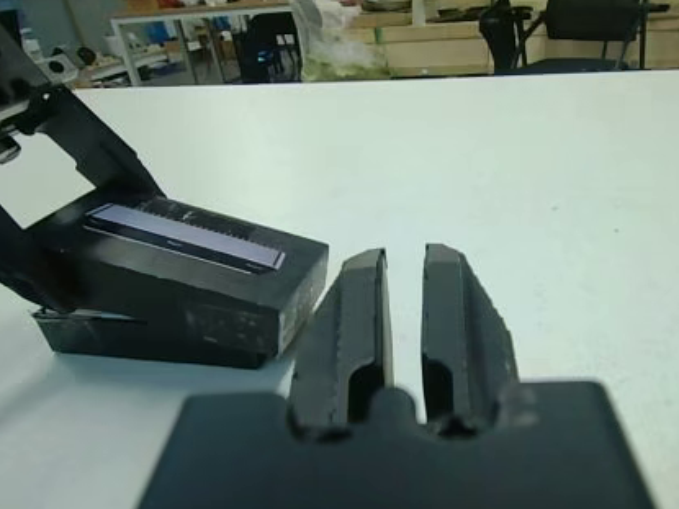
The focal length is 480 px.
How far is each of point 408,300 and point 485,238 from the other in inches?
2.72

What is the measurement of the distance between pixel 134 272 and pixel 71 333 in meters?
0.053

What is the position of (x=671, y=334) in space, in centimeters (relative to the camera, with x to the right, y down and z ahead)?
(13.5, 3.3, 18.1)

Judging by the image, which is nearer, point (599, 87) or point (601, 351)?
point (601, 351)

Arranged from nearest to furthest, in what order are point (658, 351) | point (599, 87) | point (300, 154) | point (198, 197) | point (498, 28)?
point (658, 351), point (198, 197), point (300, 154), point (599, 87), point (498, 28)

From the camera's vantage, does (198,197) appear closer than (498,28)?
Yes

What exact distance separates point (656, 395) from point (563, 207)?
159 millimetres

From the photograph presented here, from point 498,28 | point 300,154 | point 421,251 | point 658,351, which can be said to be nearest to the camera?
point 658,351

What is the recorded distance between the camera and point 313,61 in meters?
2.600

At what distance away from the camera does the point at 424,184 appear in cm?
35.4

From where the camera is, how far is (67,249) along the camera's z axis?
0.205 metres

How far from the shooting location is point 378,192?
353 mm

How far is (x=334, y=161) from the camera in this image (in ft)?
1.387

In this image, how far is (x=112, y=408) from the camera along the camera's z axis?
19.8cm

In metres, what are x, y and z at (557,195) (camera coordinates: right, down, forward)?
(0.142, -0.039, 0.305)

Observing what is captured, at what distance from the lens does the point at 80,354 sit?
230 millimetres

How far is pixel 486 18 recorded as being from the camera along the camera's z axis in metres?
2.197

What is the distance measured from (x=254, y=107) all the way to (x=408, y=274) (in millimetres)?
454

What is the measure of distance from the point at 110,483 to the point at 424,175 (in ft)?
0.917

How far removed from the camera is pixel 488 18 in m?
2.191

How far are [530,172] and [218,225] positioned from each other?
9.09 inches

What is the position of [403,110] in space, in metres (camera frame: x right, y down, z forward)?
(0.071, -0.160, 0.543)

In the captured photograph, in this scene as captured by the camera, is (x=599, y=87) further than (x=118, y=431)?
Yes
